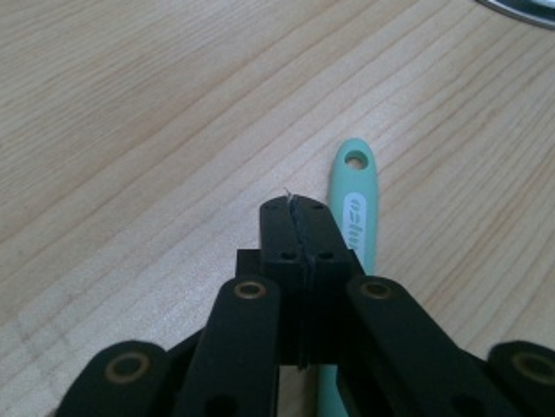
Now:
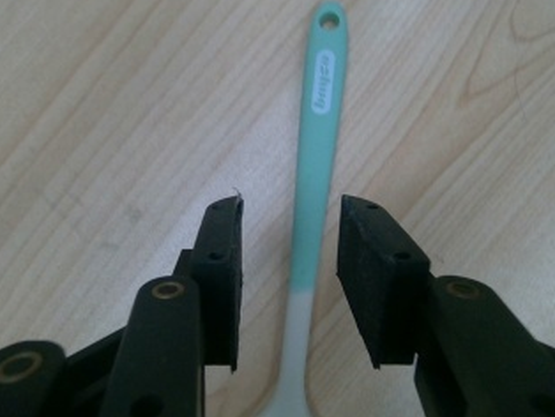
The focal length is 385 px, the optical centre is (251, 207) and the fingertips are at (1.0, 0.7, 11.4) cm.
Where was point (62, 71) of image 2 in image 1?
[89, 164]
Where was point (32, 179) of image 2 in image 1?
[7, 293]
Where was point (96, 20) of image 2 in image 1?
[145, 115]
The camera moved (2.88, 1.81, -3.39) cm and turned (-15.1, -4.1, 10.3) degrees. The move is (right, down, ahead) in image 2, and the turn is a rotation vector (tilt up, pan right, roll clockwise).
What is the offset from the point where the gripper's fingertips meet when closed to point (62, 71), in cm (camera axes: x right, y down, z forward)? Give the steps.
In image 1: (89, 164)
Lens distortion: small
Without the rotation = (89, 164) rotated by (15.1, 4.1, -10.3) degrees = (98, 88)
Parallax in x = 98 − 62 = 36 px
Pixels from centre = 98 − 251 = -153 px
Depth = (focal length × move right − pixels from centre × move ahead) ÷ parallax = (385 × 2.88 − (-153) × (-3.39)) ÷ 36 = (1108.8 − 518.67) ÷ 36 = 590.13 ÷ 36 = 16.4 cm
Right of the camera = (x − centre x) × depth ÷ focal length = (62 − 251) × 16.4 ÷ 385 = -8.1 cm
Down from the camera = (y − centre y) × depth ÷ focal length = (71 − 207) × 16.4 ÷ 385 = -5.8 cm
From the fingertips = (right, down, depth) − fingertips = (-8.1, -5.8, 16.4) − (1.0, 0.7, 11.4) = (-9.1, -6.5, 5.0) cm
Between the fingers? no
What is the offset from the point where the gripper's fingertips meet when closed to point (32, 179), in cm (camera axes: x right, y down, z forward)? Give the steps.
In image 1: (7, 293)
Lens distortion: small
Without the rotation = (7, 293) rotated by (15.1, 4.1, -10.3) degrees = (61, 226)
Parallax in y = 226 − 179 = 47 px
Pixels from centre = 226 − 207 = 19 px
Depth = (focal length × move down − pixels from centre × move ahead) ÷ parallax = (385 × 1.81 − 19 × (-3.39)) ÷ 47 = (696.85 − (-64.41)) ÷ 47 = 761.26 ÷ 47 = 16.2 cm
Right of the camera = (x − centre x) × depth ÷ focal length = (32 − 251) × 16.2 ÷ 385 = -9.2 cm
Down from the camera = (y − centre y) × depth ÷ focal length = (179 − 207) × 16.2 ÷ 385 = -1.2 cm
From the fingertips = (right, down, depth) − fingertips = (-9.2, -1.2, 16.2) − (1.0, 0.7, 11.4) = (-10.2, -1.9, 4.8) cm
Between the fingers? no
